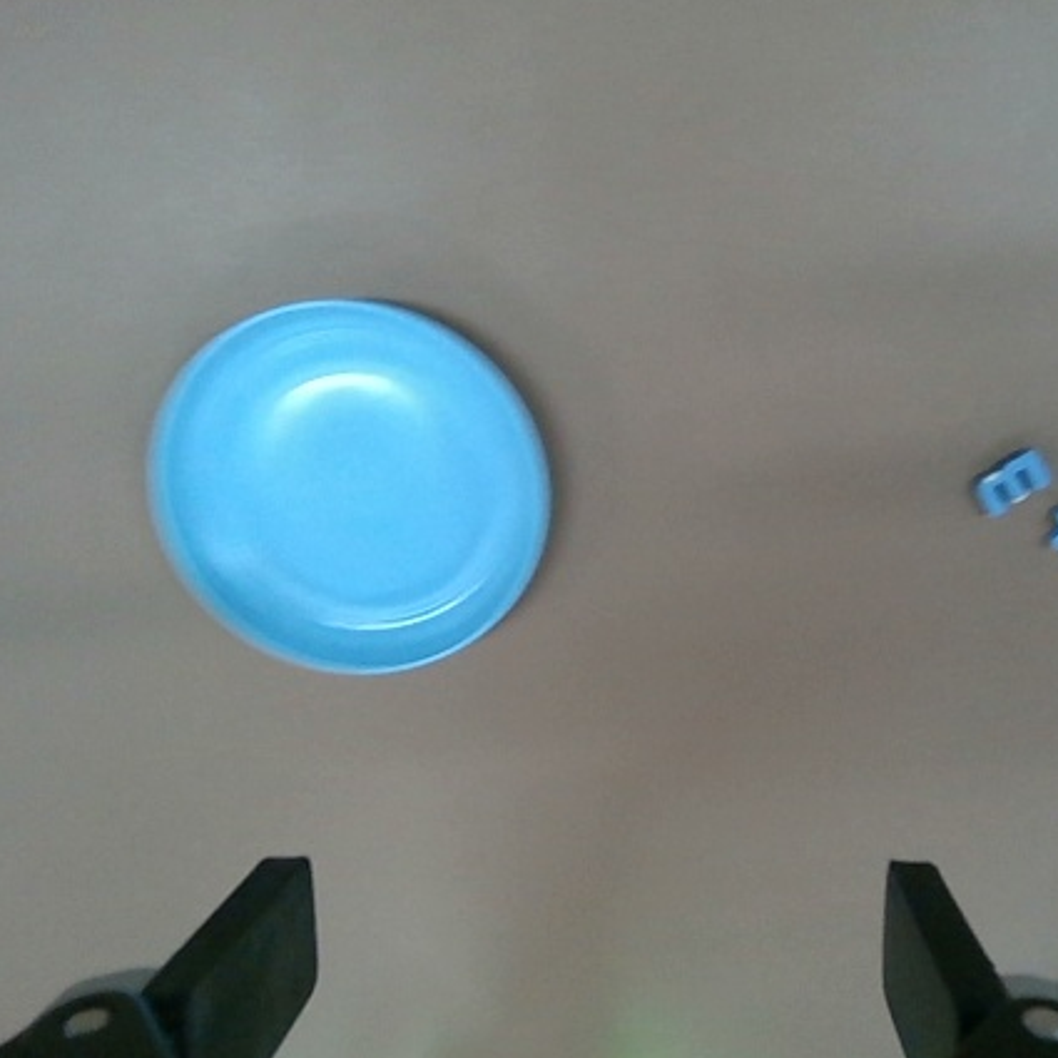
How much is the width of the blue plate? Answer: 20.3cm
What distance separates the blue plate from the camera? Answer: 51.7cm
